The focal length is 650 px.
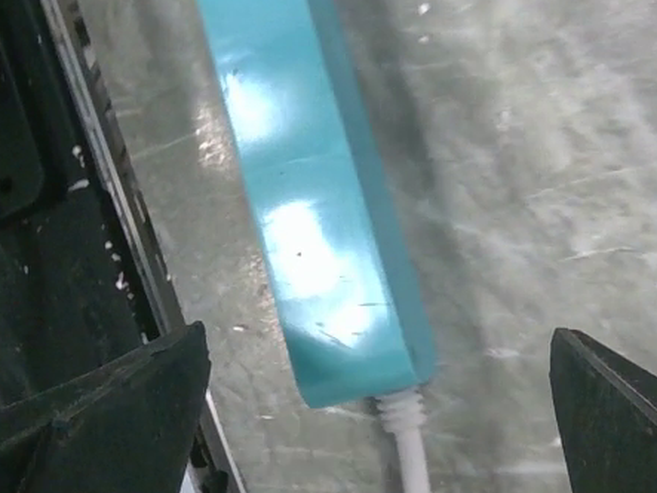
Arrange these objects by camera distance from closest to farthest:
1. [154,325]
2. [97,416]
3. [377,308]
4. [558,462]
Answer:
[97,416]
[377,308]
[558,462]
[154,325]

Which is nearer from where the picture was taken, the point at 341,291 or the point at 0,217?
the point at 341,291

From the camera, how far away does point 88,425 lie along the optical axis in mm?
99

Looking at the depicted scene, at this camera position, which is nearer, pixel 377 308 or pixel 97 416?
pixel 97 416

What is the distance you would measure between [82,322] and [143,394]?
131 mm

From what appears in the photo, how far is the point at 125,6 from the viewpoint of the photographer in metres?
0.25

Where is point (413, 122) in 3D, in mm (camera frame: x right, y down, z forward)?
(29, -42, 217)

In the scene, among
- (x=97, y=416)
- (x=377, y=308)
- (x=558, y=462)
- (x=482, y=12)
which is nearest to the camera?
(x=97, y=416)

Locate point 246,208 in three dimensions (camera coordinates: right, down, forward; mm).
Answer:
(-28, -13, 229)

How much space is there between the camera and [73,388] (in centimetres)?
11.0

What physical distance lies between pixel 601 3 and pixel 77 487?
0.662 feet

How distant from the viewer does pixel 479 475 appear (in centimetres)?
19.8

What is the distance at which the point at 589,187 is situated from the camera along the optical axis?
7.82 inches

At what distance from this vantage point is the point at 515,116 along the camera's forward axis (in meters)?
0.21

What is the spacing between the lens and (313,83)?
0.572 feet

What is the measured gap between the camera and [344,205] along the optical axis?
16.8 centimetres

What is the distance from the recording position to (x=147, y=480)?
12.1 centimetres

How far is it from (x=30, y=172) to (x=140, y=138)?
0.04 m

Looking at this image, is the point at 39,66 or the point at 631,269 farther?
the point at 39,66

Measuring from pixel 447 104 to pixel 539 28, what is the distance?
3.9cm

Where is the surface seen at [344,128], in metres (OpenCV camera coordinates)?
(0.005, -0.031, 0.173)

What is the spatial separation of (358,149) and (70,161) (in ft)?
0.41

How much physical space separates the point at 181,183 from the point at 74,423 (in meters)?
0.15
